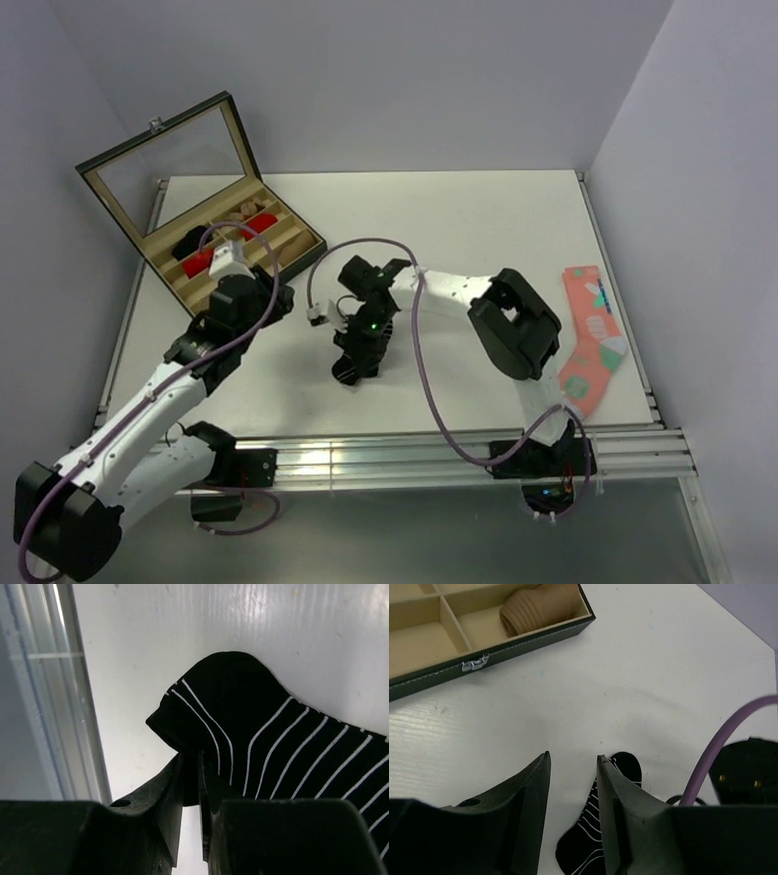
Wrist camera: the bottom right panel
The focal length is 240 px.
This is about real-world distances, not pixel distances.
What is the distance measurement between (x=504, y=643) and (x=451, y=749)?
12.6 cm

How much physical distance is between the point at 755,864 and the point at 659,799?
0.40 metres

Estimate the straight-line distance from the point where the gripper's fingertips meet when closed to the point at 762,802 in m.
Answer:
0.13

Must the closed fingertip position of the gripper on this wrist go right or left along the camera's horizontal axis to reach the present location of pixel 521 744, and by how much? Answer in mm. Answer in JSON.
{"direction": "left", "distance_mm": 69}

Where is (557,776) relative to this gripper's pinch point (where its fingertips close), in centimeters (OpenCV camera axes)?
(-2.7, 4.1, 16.2)

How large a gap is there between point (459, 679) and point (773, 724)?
0.78 metres

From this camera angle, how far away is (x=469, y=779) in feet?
0.85

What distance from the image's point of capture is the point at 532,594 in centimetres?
26.7

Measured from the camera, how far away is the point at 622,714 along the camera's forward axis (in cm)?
38.0

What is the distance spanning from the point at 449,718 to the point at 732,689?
1.974 feet

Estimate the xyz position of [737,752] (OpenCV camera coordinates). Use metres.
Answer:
(0.116, 0.016, 0.177)

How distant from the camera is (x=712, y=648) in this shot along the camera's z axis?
0.54 meters

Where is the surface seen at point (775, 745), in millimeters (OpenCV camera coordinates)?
(137, 10, 167)

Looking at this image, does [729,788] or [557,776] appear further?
[557,776]

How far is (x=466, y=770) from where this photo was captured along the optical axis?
0.847 feet

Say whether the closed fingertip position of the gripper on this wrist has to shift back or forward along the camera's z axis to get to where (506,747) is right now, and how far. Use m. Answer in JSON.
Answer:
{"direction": "forward", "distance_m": 0.133}

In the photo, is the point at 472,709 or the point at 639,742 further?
the point at 639,742

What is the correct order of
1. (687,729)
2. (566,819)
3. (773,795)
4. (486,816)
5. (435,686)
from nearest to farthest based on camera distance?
(486,816) < (773,795) < (435,686) < (566,819) < (687,729)

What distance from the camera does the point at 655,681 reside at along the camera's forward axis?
1.407ft

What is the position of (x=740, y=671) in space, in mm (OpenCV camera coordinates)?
(399, -151, 596)

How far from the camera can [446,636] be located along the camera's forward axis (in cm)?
25.7

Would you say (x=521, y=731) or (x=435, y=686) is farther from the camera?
(x=521, y=731)

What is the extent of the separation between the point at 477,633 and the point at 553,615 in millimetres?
91

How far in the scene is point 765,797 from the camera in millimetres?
154

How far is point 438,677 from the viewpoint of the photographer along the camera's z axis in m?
0.23

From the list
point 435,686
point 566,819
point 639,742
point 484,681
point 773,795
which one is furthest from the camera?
point 639,742

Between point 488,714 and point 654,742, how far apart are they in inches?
10.66
